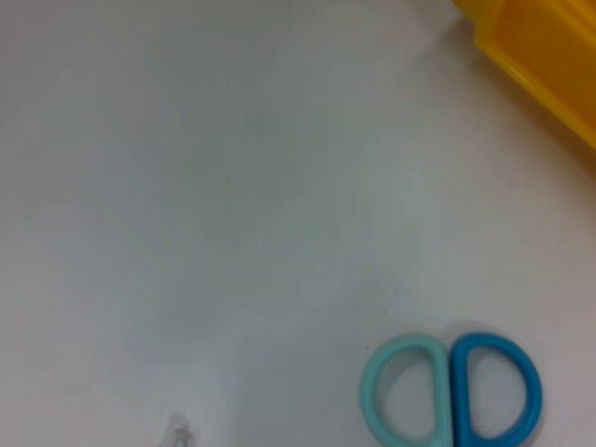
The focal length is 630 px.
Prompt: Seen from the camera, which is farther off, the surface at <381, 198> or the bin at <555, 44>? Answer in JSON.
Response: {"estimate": "surface at <381, 198>"}

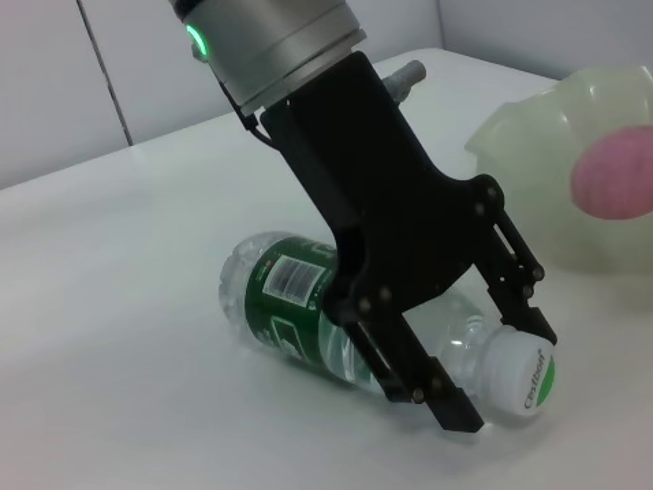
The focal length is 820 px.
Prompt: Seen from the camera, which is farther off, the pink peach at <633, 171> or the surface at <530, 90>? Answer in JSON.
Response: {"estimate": "surface at <530, 90>"}

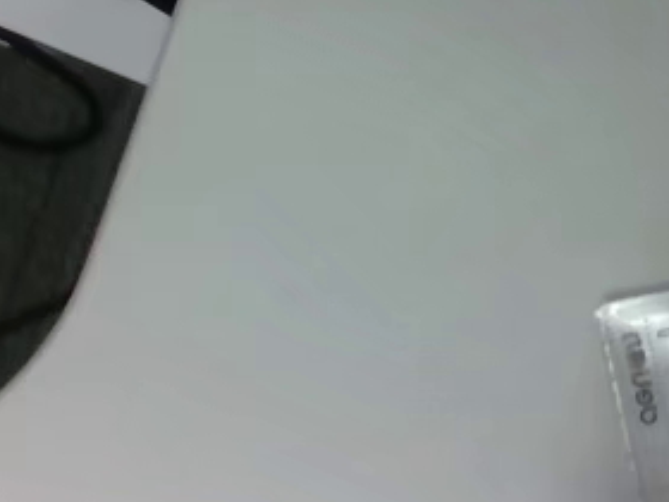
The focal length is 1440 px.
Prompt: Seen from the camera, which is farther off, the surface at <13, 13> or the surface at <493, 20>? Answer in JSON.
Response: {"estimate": "surface at <13, 13>"}

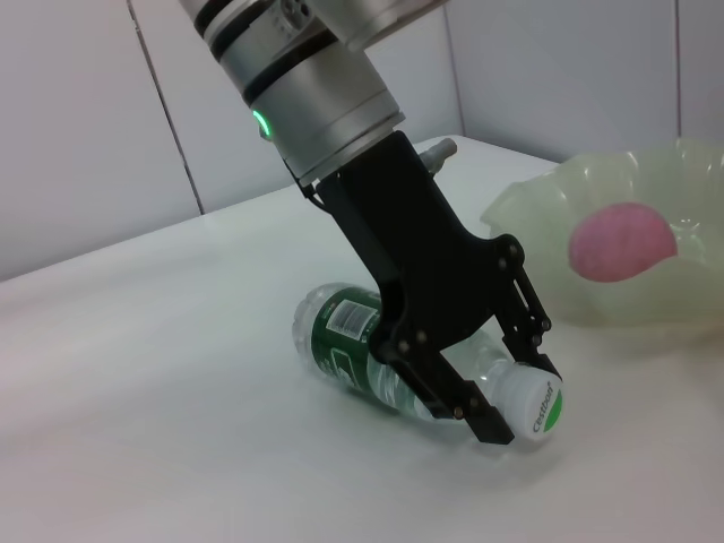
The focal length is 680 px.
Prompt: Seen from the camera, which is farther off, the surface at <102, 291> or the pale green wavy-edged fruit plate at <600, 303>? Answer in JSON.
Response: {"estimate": "surface at <102, 291>"}

